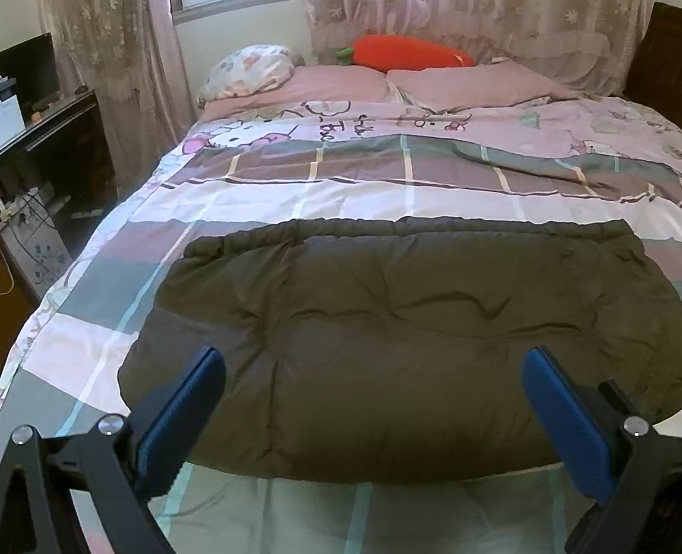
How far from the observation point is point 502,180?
2.436 feet

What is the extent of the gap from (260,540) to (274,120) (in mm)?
1120

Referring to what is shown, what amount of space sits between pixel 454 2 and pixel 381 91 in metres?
0.610

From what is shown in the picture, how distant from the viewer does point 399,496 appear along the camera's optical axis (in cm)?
31.6

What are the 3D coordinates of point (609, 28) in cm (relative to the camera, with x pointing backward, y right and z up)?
(-109.4, 129.3, 119.0)

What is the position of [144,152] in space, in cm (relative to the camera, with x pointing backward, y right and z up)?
(-155.3, -99.2, 59.2)

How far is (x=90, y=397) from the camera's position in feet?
1.357

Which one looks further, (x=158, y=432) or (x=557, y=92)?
(x=557, y=92)

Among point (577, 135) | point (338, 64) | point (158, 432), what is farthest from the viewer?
point (338, 64)

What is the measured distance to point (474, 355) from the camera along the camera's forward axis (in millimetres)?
289

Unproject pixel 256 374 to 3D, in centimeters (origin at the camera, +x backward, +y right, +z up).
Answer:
(-30.6, -7.4, -8.6)

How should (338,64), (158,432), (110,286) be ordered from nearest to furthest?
(158,432) → (110,286) → (338,64)

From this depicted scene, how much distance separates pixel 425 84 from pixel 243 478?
124.1 cm

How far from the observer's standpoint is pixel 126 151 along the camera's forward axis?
1.561 meters

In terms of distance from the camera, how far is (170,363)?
31.8cm

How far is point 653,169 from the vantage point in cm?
69.1

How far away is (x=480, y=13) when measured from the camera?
120.3 centimetres

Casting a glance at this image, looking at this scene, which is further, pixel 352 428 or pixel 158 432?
pixel 352 428

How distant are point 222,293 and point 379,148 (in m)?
0.643

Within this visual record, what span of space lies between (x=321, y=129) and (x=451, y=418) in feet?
3.007

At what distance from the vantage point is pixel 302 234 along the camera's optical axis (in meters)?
0.376

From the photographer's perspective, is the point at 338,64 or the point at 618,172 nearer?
the point at 618,172

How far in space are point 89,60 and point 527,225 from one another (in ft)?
6.271
